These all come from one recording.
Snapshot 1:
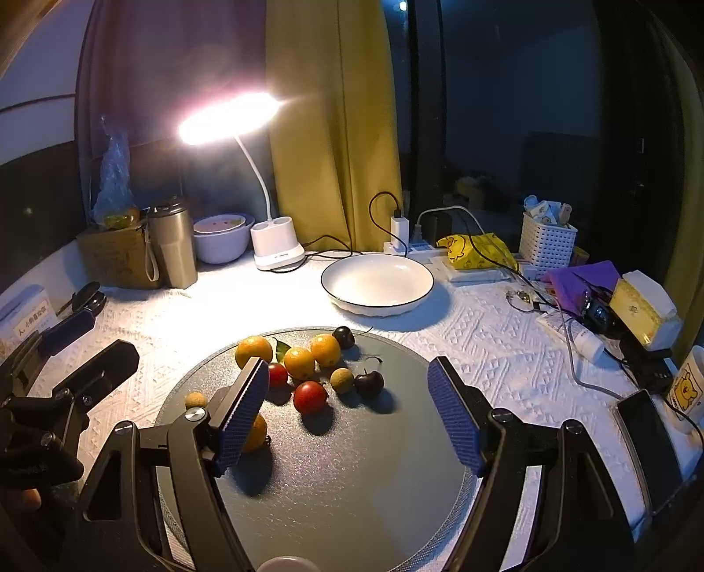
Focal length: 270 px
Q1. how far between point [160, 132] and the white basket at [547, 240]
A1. roughly 86.8 cm

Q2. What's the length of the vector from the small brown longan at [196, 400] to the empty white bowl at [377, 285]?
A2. roughly 32.6 cm

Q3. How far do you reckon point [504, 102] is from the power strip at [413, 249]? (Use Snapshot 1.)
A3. roughly 44.5 cm

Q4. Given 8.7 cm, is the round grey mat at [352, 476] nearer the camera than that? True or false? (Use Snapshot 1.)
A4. false

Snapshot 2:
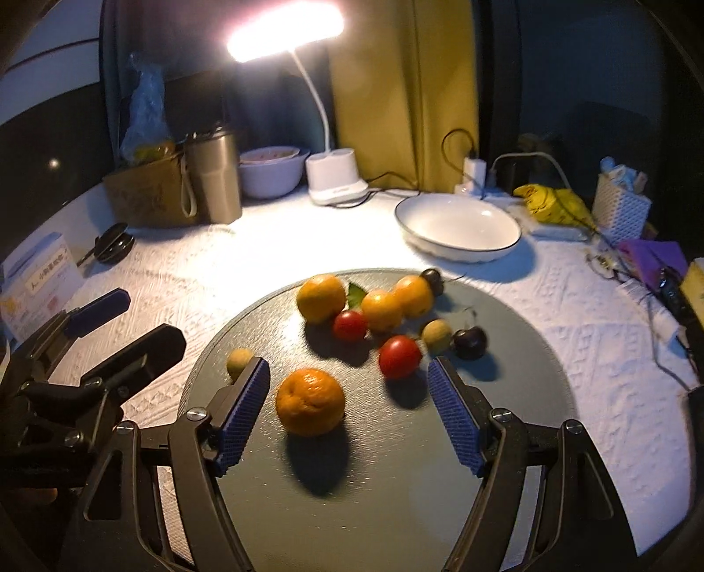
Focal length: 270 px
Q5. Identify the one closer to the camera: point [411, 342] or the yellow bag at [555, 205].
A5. point [411, 342]

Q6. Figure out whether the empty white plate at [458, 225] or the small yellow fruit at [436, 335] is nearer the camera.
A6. the small yellow fruit

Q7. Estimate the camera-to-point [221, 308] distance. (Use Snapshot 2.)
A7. roughly 25.9 cm

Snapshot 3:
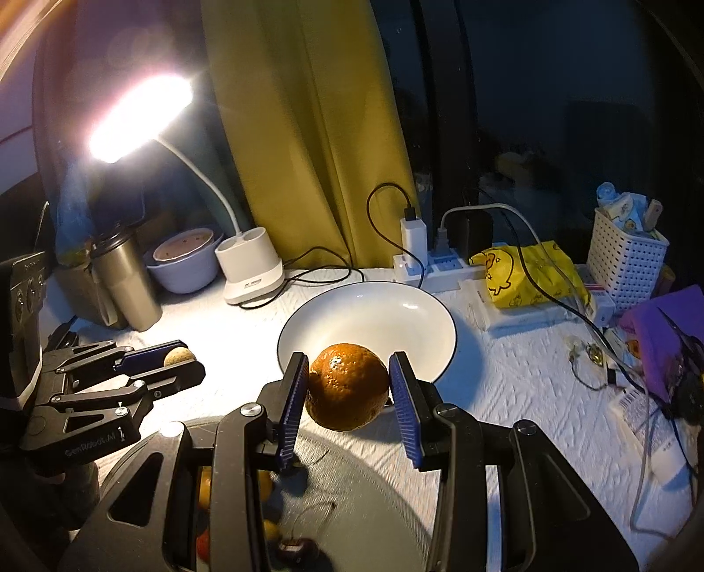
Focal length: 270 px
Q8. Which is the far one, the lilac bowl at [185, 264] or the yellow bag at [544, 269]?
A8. the lilac bowl

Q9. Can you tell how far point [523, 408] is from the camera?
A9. roughly 18.3 cm

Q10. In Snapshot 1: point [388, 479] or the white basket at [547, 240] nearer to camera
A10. point [388, 479]

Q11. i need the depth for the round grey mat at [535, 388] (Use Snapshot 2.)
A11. roughly 16.5 cm

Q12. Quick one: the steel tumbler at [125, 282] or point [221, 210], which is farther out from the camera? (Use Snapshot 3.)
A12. point [221, 210]

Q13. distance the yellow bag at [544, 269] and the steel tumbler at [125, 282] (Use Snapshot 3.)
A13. roughly 54.8 cm

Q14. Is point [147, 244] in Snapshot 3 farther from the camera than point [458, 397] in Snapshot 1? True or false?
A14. true

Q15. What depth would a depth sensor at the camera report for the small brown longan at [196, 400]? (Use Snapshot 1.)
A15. roughly 21.4 cm

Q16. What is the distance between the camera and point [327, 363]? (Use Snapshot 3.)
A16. roughly 11.6 cm

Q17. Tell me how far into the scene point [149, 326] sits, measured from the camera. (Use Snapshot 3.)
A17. roughly 35.2 cm

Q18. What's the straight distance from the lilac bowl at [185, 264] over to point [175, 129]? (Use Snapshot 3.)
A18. roughly 20.5 cm

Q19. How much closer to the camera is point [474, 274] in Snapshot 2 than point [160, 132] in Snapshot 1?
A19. 16.1 cm

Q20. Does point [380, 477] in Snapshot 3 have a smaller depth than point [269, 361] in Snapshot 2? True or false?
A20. true

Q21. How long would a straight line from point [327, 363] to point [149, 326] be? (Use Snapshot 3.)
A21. roughly 39.5 cm

